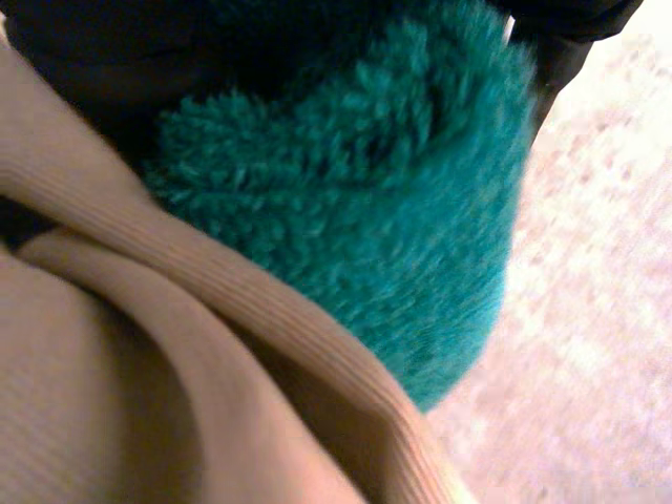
Q1. In this picture, how far from the camera is the spot at (602, 232) in cm? Return JSON.
A1. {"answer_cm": 49.8}

Q2. depth of the spot at (610, 74)
(in cm) Return JSON.
A2. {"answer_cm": 52.3}

Q3. How far is the spot at (605, 60) from me, looking through this camera in cm? Return JSON.
A3. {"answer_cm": 52.5}

Q4. Need depth of the spot at (624, 356) from the camera. (in cm) Return JSON.
A4. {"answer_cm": 48.1}

Q5. Check whether the distance from the camera to the spot at (532, 457) is below 27 centimeters. Return JSON.
A5. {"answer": false}

